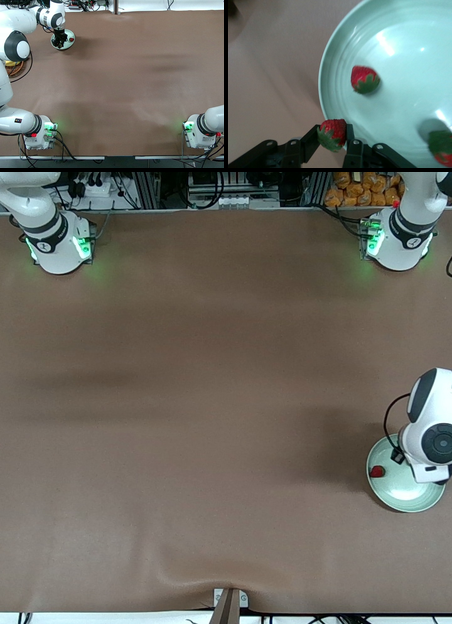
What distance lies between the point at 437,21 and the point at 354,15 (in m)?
0.081

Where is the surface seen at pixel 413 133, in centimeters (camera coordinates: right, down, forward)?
(8.2, 5.5, 15.2)

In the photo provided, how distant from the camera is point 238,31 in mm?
247

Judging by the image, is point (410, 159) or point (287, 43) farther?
point (287, 43)

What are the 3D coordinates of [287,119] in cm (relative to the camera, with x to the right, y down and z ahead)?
(-9.0, 5.7, 22.8)

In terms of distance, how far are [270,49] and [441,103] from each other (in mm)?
249

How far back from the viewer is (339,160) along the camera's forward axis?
0.655 ft

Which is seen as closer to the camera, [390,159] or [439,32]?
[390,159]

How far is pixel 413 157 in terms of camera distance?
0.500ft

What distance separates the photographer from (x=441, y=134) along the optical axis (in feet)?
0.435

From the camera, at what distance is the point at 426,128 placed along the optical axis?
0.147 m

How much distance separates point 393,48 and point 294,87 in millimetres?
153

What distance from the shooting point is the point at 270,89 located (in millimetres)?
235

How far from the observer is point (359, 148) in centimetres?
10.8

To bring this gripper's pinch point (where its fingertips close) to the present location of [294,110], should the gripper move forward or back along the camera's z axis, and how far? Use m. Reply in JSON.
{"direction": "forward", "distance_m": 0.056}

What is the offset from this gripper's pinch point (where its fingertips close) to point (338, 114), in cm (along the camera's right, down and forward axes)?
(0.6, -2.5, 1.0)

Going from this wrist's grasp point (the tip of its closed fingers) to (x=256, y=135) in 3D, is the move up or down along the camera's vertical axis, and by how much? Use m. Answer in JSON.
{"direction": "down", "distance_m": 0.036}

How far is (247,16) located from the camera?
0.234m

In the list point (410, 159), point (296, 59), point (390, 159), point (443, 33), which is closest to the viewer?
point (390, 159)

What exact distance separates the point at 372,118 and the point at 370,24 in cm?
11.0

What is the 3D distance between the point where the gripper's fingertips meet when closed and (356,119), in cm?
3.6

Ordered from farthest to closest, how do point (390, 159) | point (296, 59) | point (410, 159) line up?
point (296, 59), point (410, 159), point (390, 159)

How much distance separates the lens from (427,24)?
0.438 ft

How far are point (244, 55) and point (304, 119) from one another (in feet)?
0.548

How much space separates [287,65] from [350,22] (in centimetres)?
12.1

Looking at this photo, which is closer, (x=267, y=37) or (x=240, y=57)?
(x=267, y=37)

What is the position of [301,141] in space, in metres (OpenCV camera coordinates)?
(-0.034, 0.048, 0.117)
